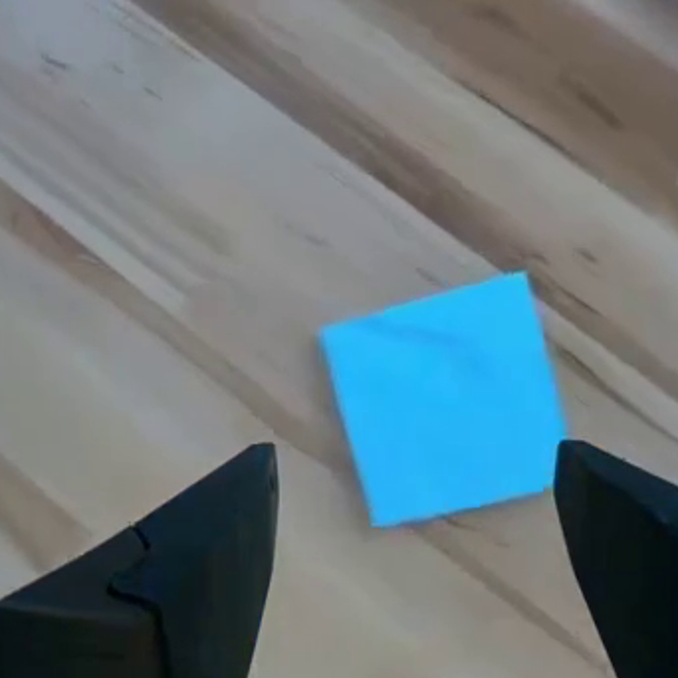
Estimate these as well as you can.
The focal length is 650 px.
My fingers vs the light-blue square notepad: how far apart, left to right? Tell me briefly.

1.7 cm right.

